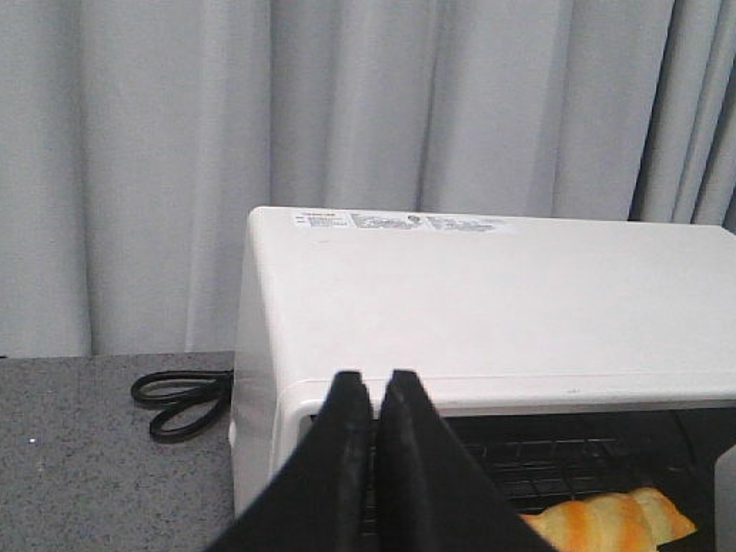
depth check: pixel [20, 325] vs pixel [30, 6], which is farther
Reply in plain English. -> Checking pixel [20, 325] against pixel [30, 6], the farther from the camera turns out to be pixel [20, 325].
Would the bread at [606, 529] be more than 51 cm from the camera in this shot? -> No
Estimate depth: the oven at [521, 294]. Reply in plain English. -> The camera is separated from the oven at [521, 294] by 38.2 cm.
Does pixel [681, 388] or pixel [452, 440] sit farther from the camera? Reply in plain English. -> Checking pixel [681, 388] against pixel [452, 440], the farther from the camera turns out to be pixel [681, 388].
